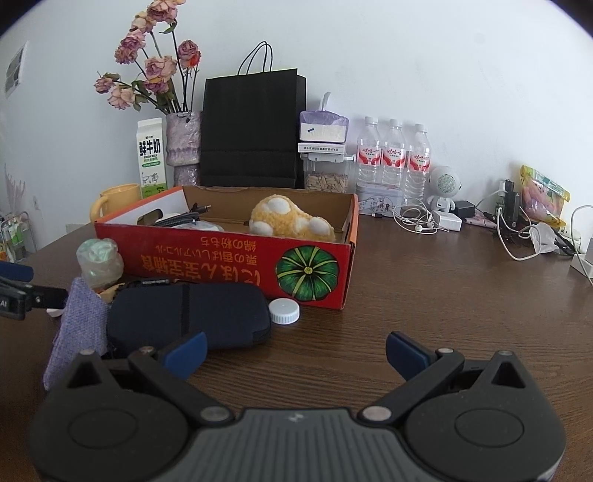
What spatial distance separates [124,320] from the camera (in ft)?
0.615

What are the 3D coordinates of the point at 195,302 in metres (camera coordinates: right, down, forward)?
(-0.084, 0.029, 0.215)

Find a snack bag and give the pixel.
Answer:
(541, 197)

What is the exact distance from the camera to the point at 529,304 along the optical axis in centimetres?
27.5

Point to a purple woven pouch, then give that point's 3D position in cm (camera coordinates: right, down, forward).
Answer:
(78,326), at (-16.0, 4.3, 15.1)

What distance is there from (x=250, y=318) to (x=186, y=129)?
60.9 centimetres

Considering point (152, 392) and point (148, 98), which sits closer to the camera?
point (152, 392)

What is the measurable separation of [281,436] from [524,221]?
31.58 inches

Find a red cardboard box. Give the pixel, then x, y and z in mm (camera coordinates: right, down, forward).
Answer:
(222,267), at (-75, 0, 272)

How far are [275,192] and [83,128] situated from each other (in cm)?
103.8

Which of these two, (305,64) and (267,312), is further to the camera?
(305,64)

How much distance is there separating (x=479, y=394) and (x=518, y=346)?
0.242m

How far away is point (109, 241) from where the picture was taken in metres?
0.268

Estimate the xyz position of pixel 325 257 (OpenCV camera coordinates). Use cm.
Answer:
(2.5, -0.9, 24.4)

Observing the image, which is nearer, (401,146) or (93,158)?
(401,146)

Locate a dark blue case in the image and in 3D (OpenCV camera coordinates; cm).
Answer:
(189, 319), at (-8.4, 4.0, 20.2)

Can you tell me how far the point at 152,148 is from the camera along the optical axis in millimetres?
602

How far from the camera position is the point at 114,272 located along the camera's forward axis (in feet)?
0.879

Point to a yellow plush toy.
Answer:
(293, 219)

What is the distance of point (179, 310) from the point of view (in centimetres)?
20.6

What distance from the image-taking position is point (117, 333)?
0.177 m

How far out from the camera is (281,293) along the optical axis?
27.2cm
